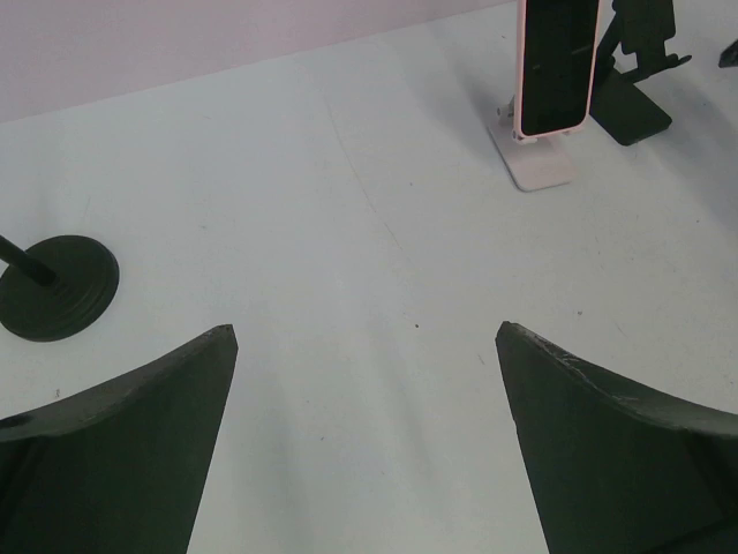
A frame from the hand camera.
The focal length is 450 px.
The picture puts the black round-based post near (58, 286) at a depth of 0.425 meters.
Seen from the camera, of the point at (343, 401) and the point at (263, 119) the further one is the point at (263, 119).
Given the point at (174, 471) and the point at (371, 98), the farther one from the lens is the point at (371, 98).
